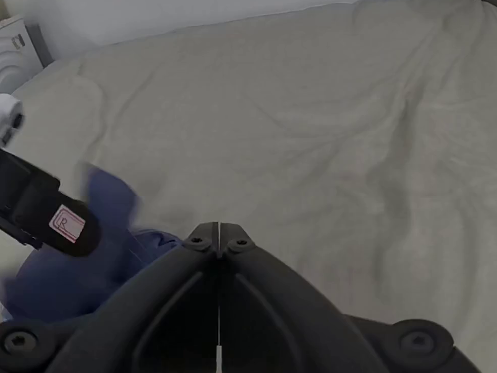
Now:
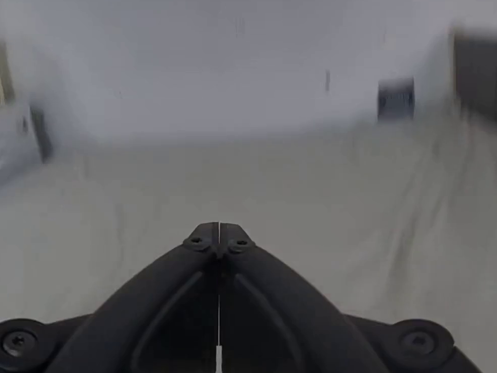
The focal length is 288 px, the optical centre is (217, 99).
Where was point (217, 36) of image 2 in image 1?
out of view
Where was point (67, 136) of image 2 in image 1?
[65, 42]
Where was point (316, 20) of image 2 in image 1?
out of view
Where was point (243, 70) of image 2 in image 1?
out of view
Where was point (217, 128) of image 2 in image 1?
[212, 9]
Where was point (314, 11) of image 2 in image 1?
out of view
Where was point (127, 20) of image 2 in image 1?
out of view
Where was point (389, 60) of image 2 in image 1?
out of view
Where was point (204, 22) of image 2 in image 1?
out of view
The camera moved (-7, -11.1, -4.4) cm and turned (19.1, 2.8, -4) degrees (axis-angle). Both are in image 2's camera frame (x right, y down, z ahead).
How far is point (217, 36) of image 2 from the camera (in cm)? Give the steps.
Same point in image 1: out of view, so can't triangulate
Depth by eye ~ 128.0 cm
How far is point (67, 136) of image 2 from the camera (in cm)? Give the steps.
Same point in image 1: (65, 42)
Lens distortion: too large to triangulate
Depth by eye ~ 164.3 cm
